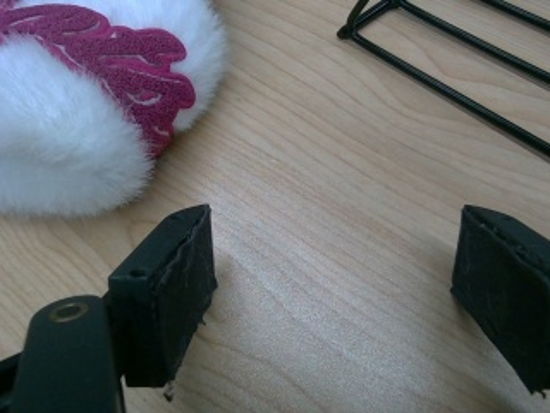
which farther the spot at (231, 26) vs the spot at (311, 193): The spot at (231, 26).
depth of the spot at (213, 348): 97 millimeters.
the spot at (122, 154) z distance from camera: 112 millimeters.
point-to-point distance the spot at (122, 154)–the spot at (437, 291): 98 millimeters.
